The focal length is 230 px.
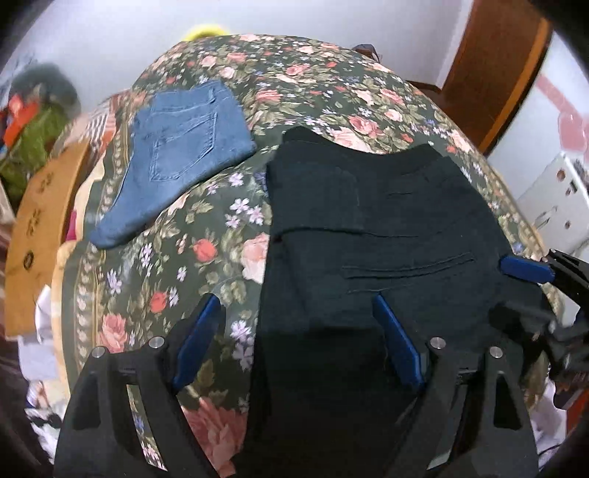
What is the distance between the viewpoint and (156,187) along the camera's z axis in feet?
0.804

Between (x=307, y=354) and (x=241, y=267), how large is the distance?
7.3cm

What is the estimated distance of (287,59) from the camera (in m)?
0.437

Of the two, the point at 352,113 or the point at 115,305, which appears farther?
the point at 352,113

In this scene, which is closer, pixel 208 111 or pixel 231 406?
pixel 231 406

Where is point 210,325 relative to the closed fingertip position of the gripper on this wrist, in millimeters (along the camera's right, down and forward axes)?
(-39, 5, -38)

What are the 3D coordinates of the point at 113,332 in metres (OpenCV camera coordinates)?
(-0.189, 0.098, 0.161)

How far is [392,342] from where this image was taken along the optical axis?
82 mm

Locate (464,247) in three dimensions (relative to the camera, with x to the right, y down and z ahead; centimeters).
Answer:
(12.7, 0.7, 13.6)

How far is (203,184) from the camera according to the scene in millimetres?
198

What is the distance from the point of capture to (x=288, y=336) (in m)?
0.106

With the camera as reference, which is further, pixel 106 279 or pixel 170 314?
pixel 106 279

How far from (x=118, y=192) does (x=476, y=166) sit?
0.602 m

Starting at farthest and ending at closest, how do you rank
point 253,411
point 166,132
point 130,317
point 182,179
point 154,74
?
1. point 154,74
2. point 166,132
3. point 182,179
4. point 130,317
5. point 253,411

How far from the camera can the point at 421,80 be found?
1546 mm

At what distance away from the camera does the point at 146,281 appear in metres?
0.168

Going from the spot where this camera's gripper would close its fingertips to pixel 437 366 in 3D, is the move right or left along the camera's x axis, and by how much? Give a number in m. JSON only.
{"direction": "right", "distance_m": 0.047}

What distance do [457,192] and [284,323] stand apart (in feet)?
0.600

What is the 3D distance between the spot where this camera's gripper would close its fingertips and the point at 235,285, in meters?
0.040

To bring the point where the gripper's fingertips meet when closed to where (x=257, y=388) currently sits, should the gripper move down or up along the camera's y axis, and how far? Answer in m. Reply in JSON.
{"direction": "down", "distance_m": 0.045}

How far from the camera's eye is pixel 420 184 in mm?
170

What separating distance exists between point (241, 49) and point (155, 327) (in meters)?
0.624

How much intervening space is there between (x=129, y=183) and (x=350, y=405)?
0.360 metres

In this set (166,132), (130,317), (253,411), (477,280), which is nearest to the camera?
(253,411)

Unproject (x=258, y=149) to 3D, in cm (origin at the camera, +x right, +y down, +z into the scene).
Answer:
(-3.8, -9.0, 21.6)

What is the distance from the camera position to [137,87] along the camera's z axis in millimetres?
381

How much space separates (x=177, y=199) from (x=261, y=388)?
197mm
